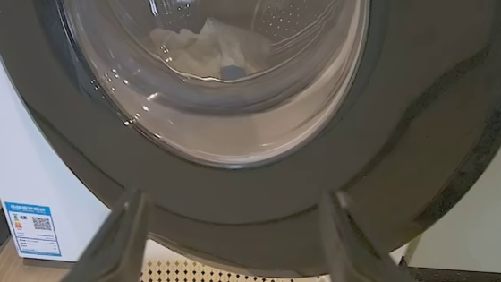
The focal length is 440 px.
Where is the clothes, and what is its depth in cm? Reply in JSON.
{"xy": [213, 51], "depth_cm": 49.5}
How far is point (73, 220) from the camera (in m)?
0.650
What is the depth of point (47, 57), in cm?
46.7
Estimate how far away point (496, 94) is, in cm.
22.8
